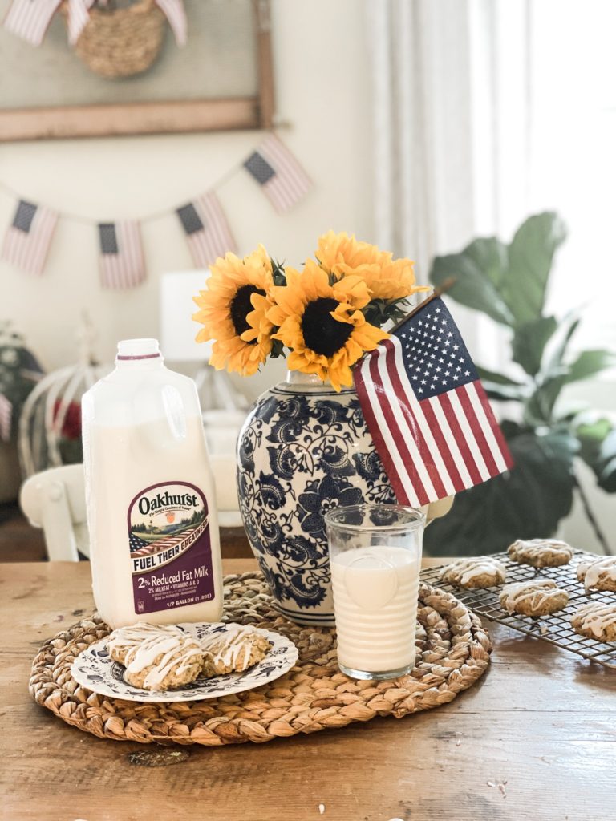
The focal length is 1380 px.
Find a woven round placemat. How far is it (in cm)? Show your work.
Location: (279, 697)
Opposite edges: (36, 700), (486, 657)
Apparent size = √((486 - 36)² + (700 - 657)²) = 452 px
Physical size ≈ 34.5 cm
Distance from the camera = focal length · physical size / apparent size = 1380 · 34.5 / 452 = 105.3 cm
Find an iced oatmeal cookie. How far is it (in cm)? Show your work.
Location: (156, 656)
Opposite edges: (107, 644), (201, 667)
Apparent size = √((201 - 107)² + (667 - 644)²) = 97 px
Physical size ≈ 7.3 cm
Distance from the camera = focal length · physical size / apparent size = 1380 · 7.3 / 97 = 103.9 cm
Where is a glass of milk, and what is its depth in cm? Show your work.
Location: (374, 586)
Opposite edges: (374, 504), (376, 680)
Apparent size = √((376 - 374)² + (680 - 504)²) = 176 px
Physical size ≈ 13.7 cm
Distance from the camera = focal length · physical size / apparent size = 1380 · 13.7 / 176 = 107.4 cm
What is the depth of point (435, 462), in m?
1.22
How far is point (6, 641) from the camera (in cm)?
120.9
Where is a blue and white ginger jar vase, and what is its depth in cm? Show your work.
Location: (304, 485)
Opposite edges: (294, 620), (311, 377)
Apparent size = √((311 - 294)² + (620 - 377)²) = 244 px
Physical size ≈ 20.9 cm
Distance from the camera = focal length · physical size / apparent size = 1380 · 20.9 / 244 = 118.2 cm
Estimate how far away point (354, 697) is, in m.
1.03
